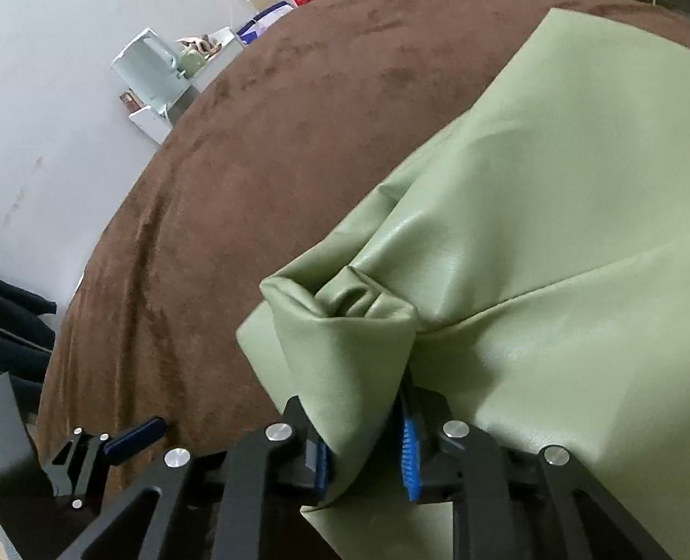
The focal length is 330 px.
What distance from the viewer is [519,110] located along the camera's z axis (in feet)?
0.351

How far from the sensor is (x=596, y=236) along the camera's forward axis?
9.8 cm

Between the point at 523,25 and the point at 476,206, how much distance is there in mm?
243

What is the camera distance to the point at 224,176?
0.270 metres

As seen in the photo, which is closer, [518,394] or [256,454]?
[256,454]

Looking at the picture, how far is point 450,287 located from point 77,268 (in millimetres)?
1387

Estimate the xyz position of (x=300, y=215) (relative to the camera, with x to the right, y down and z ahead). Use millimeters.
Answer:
(-29, -42, 215)

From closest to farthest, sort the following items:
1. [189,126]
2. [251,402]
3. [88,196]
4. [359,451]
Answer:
[359,451]
[251,402]
[189,126]
[88,196]

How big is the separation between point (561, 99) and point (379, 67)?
19.2 cm

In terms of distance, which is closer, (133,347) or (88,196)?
(133,347)

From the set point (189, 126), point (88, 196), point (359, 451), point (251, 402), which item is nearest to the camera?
point (359, 451)

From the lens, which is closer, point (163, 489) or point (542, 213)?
point (163, 489)

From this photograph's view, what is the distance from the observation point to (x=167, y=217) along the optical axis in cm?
28.8

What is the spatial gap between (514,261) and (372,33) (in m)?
0.299

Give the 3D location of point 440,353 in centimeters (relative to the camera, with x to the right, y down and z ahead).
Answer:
(3.5, 2.7, 11.8)

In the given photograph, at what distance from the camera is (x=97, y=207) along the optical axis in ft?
3.251

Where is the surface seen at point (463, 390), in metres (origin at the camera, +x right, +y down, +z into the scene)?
(0.041, 0.039, 0.109)

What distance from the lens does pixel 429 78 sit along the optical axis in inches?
8.51

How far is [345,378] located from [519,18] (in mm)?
334

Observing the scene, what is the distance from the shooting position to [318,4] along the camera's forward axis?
0.378 m

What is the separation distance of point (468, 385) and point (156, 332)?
0.229 m

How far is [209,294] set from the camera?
0.740ft

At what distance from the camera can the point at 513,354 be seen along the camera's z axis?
0.105m
